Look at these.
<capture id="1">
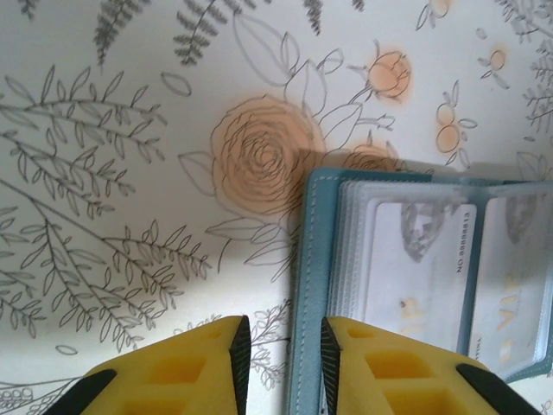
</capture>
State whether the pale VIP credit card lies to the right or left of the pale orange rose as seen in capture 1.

Right.

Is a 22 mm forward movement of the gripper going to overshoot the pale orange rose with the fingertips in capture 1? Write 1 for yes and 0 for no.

0

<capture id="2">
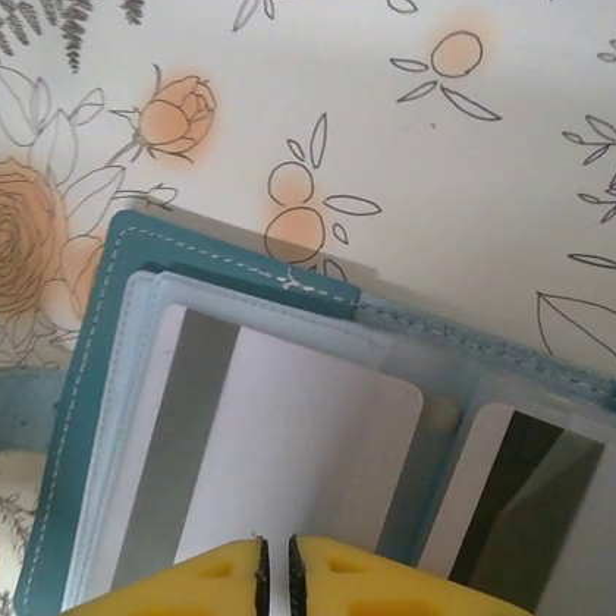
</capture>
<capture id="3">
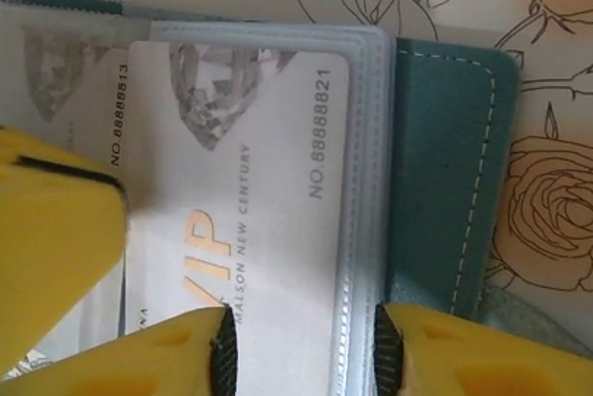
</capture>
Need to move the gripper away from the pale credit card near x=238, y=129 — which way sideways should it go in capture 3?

Right.

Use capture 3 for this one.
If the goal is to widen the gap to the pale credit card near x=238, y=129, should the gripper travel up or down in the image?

Down.

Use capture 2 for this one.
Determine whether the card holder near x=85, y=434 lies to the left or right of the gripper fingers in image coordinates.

Left.

